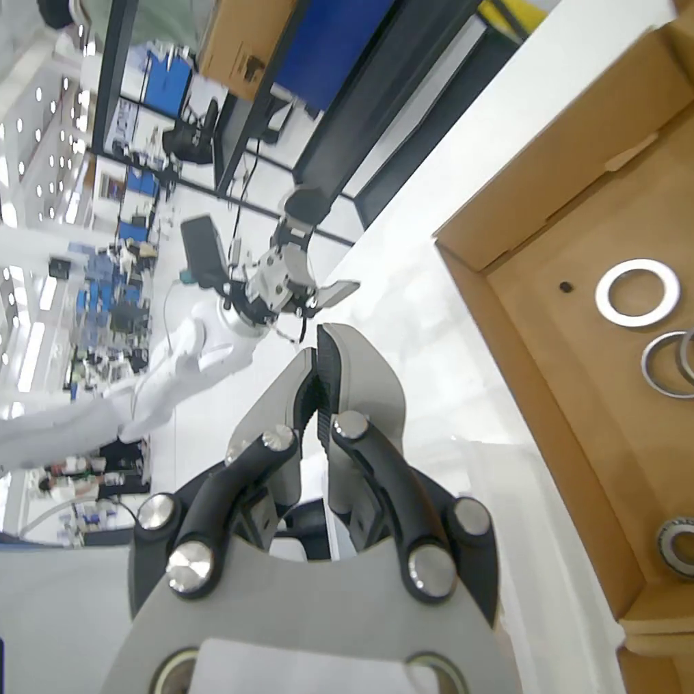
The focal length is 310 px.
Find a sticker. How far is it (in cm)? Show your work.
Position in the image: (297, 683)
Edges: (191, 680), (439, 680)
Apparent size = 439 - 191 = 248 px
True size ≈ 3.6 cm
Depth = focal length · true size / apparent size = 310 · 3.6 / 248 = 4.5 cm
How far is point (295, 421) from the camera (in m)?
0.09
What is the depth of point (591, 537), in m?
0.20
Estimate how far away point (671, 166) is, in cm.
21.6
